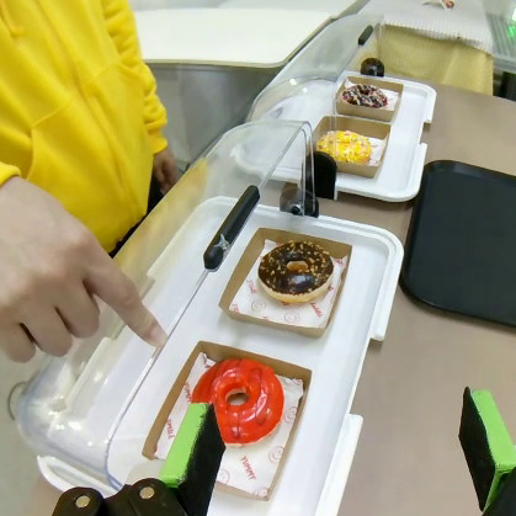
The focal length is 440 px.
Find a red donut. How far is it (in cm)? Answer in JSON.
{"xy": [249, 420], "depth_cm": 40.8}
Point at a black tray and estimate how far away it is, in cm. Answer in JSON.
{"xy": [490, 250], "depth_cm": 62.1}
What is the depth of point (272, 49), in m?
1.011
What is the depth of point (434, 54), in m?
1.492
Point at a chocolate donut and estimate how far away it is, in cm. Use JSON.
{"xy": [296, 271], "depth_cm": 54.5}
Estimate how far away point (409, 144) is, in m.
0.781
